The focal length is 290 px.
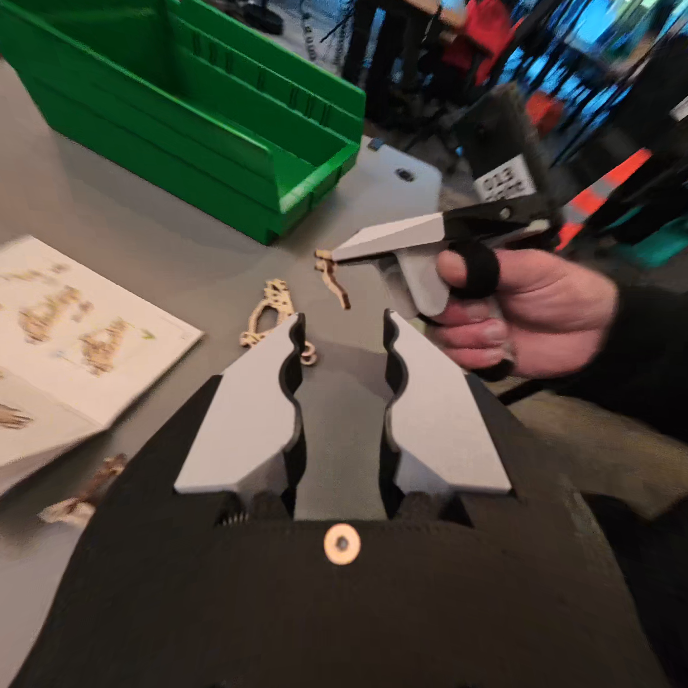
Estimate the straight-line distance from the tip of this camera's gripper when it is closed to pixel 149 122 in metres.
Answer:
0.255

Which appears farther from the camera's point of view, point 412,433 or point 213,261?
point 213,261

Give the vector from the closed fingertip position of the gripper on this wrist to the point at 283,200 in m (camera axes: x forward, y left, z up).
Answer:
(0.124, 0.058, 0.122)

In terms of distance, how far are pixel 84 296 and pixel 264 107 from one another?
0.333 metres

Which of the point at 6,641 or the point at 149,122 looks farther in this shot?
the point at 149,122

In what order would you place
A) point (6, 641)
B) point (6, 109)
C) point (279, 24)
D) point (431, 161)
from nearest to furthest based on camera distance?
point (6, 641) → point (6, 109) → point (431, 161) → point (279, 24)

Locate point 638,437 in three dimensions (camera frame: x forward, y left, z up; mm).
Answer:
(1282, -1306, -416)

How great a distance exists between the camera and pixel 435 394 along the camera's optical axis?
3.34 inches

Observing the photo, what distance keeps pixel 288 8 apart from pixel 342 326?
491.8 centimetres

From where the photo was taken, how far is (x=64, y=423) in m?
0.169

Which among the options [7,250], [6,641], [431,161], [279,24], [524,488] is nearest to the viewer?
[524,488]

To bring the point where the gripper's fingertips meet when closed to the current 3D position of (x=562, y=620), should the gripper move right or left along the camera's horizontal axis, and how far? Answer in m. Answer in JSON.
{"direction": "right", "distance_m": 0.031}

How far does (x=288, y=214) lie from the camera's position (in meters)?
0.276

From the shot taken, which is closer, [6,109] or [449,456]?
[449,456]

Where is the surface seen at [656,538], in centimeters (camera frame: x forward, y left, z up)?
(20.2, -21.9, -13.6)

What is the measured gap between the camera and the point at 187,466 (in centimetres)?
6.6

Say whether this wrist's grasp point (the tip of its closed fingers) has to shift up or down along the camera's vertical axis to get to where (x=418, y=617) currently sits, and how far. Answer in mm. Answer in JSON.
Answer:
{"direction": "down", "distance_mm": 55}

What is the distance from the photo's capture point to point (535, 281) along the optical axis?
17.6 cm

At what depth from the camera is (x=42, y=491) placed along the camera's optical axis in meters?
0.162

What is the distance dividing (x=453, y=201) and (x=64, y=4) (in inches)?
82.11

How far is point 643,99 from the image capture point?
1588 mm

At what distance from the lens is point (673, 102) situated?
57.65 inches

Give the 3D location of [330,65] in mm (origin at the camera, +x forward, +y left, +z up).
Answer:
(2572, 117, 2480)

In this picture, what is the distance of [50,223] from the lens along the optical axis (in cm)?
24.9

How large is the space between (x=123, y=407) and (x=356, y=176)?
420 millimetres

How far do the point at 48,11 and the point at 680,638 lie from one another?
665mm

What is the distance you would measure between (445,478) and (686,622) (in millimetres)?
226
